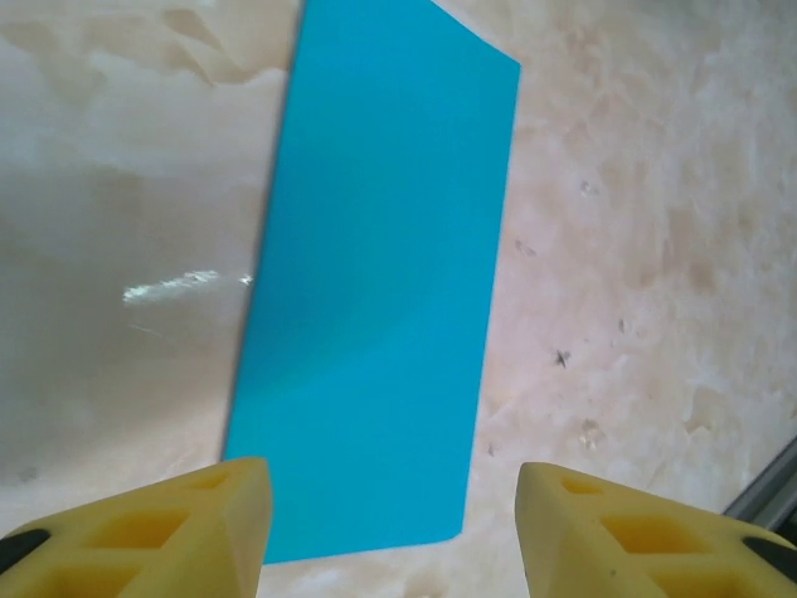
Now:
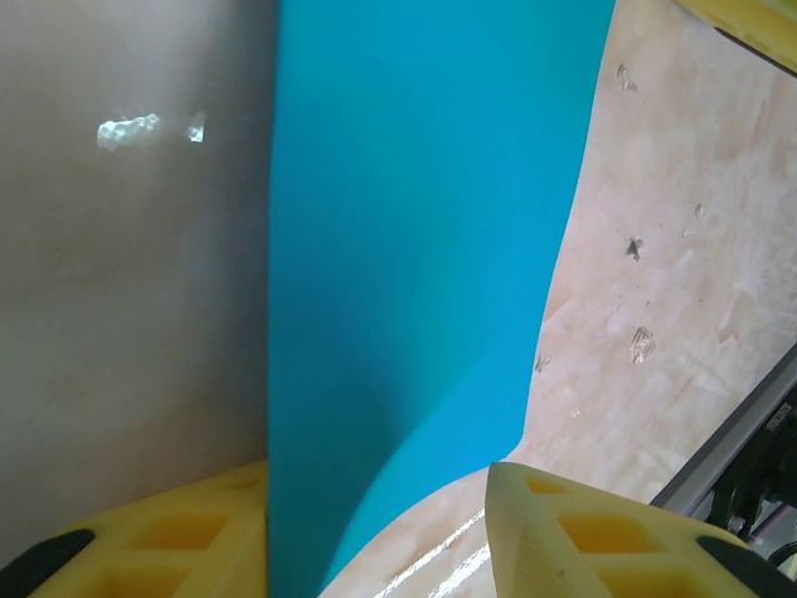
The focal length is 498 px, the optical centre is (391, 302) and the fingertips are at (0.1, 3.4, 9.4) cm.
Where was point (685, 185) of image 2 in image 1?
[603, 309]
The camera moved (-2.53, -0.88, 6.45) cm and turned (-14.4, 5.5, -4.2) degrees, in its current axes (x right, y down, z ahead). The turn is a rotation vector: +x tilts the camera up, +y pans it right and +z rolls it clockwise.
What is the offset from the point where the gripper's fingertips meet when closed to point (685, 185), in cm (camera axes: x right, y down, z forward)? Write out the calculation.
Match in image 1: (603, 309)
Lens distortion: small
Without the rotation = (603, 309) rotated by (14.4, -5.5, 4.2) degrees = (556, 197)
Shift in x = 556 - 685 = -129 px
Pixels from centre = 556 - 391 = 165 px
Depth = (focal length * move right - pixels from centre * move ahead) / shift = (498 * (-2.53) - 165 * 6.45) / (-129) = (-1259.94 - 1064.25) / (-129) = -2324.19 / (-129) = 18.0 cm
Right of the camera ~ 10.8 cm
Down from the camera ~ -4.3 cm
Offset = (right, down, depth) - fingertips = (10.8, -4.3, 18.0) - (0.1, 3.4, 9.4) = (10.7, -7.7, 8.6) cm
If I closed now, would that point be between the fingertips? no
